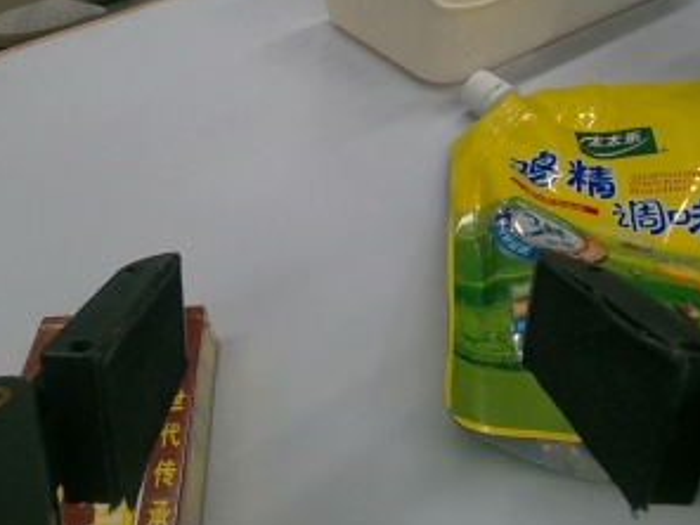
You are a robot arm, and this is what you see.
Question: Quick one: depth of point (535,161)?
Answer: 23.8 cm.

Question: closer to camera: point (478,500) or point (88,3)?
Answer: Point (478,500).

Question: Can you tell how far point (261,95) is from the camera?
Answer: 30.1 cm.

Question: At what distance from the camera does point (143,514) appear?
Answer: 13.1 cm.

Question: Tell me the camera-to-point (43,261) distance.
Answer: 22.0 cm.

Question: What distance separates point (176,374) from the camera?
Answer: 9.1 cm.

